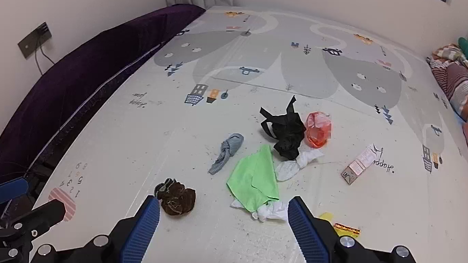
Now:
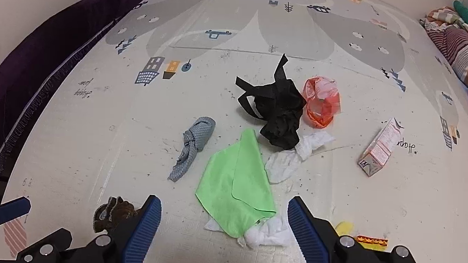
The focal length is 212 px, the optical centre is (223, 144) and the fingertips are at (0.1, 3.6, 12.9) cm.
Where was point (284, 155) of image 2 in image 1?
[288, 164]
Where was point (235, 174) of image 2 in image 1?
[254, 173]
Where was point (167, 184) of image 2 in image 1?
[207, 175]
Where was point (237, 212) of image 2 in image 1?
[254, 196]
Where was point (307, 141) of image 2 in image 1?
[304, 155]
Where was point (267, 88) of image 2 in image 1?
[281, 117]
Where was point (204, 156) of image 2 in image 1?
[234, 159]
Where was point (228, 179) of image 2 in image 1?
[249, 176]
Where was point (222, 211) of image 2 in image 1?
[244, 194]
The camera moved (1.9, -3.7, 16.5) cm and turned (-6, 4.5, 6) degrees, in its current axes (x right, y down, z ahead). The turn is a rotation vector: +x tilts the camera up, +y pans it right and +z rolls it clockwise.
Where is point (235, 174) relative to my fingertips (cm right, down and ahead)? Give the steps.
Match in image 1: (254, 173)
Lens distortion: small
With the camera's turn undone = (254, 173) rotated by (6, -4.5, -6) degrees = (239, 148)
Parallax in y = 148 − 174 = -26 px
Pixels from centre = 148 − 144 = 4 px
Depth = (focal length × move down − pixels from centre × move ahead) / parallax = (212 × (-3.7) − 4 × 16.5) / (-26) = (-784.4 − 66) / (-26) = -850.4 / (-26) = 32.7 cm
Right of the camera = (x − centre x) × depth / focal length = (235 − 223) × 32.7 / 212 = 1.9 cm
Down from the camera = (y − centre y) × depth / focal length = (174 − 144) × 32.7 / 212 = 4.6 cm
From the fingertips = (right, down, depth) − fingertips = (1.9, 4.6, 32.7) − (0.1, 3.6, 12.9) = (1.8, 1.0, 19.8) cm
Would closing now pinch that exact spot? no
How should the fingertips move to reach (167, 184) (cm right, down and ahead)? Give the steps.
Match in image 1: (207, 175)
Lens distortion: small
With the camera's turn undone = (207, 175) rotated by (6, -4.5, -6) degrees = (193, 155)
Parallax in y = 155 − 184 = -29 px
Pixels from centre = 155 − 144 = 11 px
Depth = (focal length × move down − pixels from centre × move ahead) / parallax = (212 × (-3.7) − 11 × 16.5) / (-29) = (-784.4 − 181.5) / (-29) = -965.9 / (-29) = 33.3 cm
Right of the camera ≈ -9.2 cm
Down from the camera ≈ 6.4 cm
From the fingertips = (right, down, depth) − fingertips = (-9.2, 6.4, 33.3) − (0.1, 3.6, 12.9) = (-9.3, 2.8, 20.4) cm
Would closing now pinch that exact spot? no
